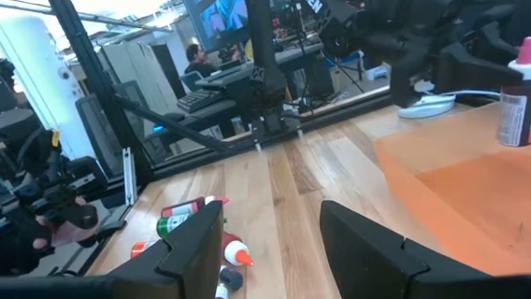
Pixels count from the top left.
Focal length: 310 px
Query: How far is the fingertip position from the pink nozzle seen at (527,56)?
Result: 0.373 m
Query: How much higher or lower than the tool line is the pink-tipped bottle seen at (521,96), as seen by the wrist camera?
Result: Up: 0.006 m
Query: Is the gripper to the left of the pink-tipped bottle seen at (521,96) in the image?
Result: Yes
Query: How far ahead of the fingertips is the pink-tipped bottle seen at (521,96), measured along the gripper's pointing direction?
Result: 0.235 m
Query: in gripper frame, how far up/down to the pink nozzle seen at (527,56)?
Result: Up: 0.046 m
